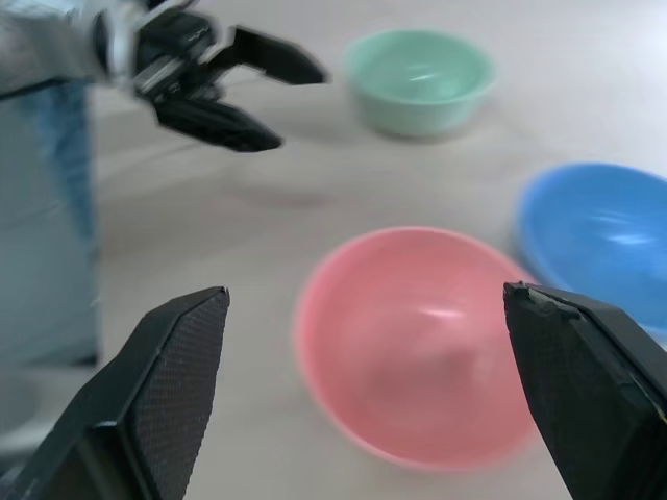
The camera's distance to the pink bowl at pixel <422, 343> comes out to 10.0 in.
From the viewpoint of this photo, pixel <322, 291> is 9.1 in away.
In this image, the depth of pixel <571, 329> is roughly 2.8 in.
Pixel <568, 358> lies at roughly 2.9 in from the camera.
Relative to the camera, pixel <417, 358> sits at a depth of 9.8 in.
From the lens, pixel <359, 327> is about 9.9 in away.
